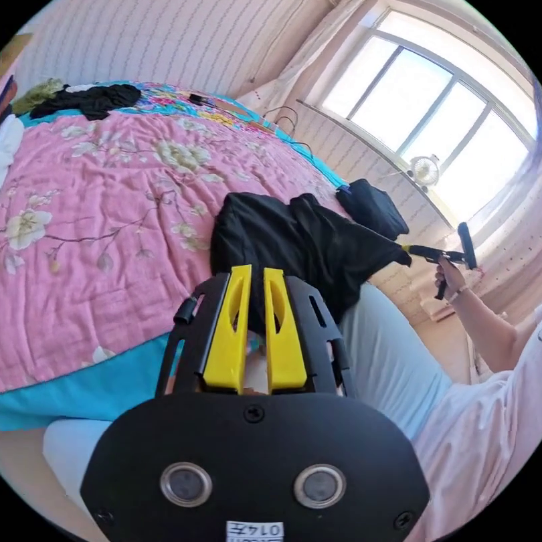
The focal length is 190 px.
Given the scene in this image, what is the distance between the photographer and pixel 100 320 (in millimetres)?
171

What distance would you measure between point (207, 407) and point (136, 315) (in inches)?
8.76

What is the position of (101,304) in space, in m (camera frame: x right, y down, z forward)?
(-0.218, 0.044, 0.180)

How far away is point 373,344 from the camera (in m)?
0.372

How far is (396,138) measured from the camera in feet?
4.588

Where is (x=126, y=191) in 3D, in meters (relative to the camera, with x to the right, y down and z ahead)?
(-0.295, -0.164, 0.296)

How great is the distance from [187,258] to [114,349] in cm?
17.6

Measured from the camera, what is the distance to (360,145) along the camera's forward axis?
4.981 ft

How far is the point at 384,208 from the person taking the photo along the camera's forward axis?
77.3cm

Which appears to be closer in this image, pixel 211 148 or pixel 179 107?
pixel 211 148

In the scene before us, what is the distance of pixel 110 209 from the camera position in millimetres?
253

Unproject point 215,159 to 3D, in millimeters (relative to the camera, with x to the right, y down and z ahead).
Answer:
(-173, -356, 524)

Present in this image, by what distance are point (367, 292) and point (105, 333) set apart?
1.836 ft

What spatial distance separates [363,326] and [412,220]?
5.196ft

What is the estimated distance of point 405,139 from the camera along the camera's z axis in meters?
1.316

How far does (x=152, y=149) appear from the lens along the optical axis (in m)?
0.416

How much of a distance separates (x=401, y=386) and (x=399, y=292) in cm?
170.0

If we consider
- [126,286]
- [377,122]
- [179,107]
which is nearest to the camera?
[126,286]

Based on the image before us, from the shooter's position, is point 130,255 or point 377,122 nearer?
point 130,255

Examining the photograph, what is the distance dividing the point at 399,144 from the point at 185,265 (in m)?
2.239

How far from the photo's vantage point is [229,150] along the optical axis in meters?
0.611

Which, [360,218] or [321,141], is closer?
[360,218]

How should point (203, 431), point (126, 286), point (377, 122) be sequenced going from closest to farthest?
point (203, 431)
point (126, 286)
point (377, 122)
